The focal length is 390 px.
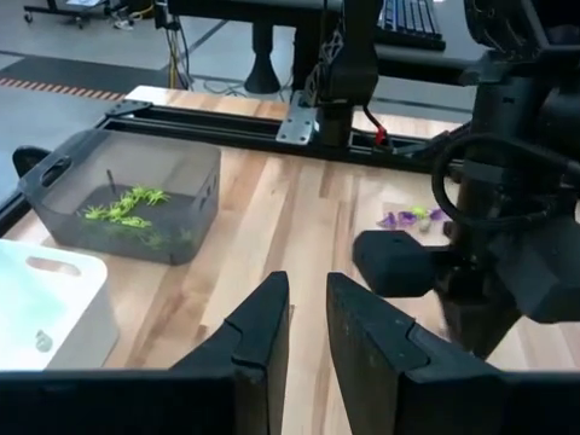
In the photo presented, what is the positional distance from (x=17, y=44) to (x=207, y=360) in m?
4.22

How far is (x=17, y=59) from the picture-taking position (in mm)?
3009

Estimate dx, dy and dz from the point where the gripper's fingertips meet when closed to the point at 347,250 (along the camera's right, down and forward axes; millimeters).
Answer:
(62, 19, 355)

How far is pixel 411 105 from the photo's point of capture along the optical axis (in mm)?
2490

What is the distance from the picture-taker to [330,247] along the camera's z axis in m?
0.47

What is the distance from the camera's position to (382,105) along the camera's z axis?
2.48 m

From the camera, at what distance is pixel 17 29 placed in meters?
3.49

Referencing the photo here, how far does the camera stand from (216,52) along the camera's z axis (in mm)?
3278

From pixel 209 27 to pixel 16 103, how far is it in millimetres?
1922

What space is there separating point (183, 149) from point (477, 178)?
0.39m

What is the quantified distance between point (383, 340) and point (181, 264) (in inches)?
15.39

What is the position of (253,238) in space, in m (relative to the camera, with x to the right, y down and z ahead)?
(-0.045, 0.026, 0.472)

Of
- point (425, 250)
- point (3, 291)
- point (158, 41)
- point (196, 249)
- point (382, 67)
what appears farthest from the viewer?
point (158, 41)

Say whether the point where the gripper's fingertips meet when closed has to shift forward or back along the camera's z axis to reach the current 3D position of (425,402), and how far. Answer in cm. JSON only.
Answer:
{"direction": "back", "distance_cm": 5.7}

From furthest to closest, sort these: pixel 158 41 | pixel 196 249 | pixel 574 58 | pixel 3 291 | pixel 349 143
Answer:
pixel 158 41
pixel 349 143
pixel 196 249
pixel 3 291
pixel 574 58

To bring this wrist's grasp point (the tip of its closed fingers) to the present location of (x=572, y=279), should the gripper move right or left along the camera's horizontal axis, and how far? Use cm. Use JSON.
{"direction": "right", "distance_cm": 13.6}

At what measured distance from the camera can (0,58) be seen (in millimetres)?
2997

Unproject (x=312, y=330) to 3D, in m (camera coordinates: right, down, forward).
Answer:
(0.021, 0.110, 0.381)

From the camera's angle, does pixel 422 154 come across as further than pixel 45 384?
Yes

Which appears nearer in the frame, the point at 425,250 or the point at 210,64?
the point at 425,250

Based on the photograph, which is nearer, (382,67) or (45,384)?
(45,384)

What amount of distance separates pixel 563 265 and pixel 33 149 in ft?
1.98

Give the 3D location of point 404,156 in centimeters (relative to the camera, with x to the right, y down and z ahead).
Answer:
(16.8, -9.0, 58.6)

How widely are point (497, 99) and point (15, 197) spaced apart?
0.53 metres

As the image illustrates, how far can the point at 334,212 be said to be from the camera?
1.697 ft

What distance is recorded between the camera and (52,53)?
3119 mm

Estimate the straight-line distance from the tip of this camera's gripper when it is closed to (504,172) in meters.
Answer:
0.18
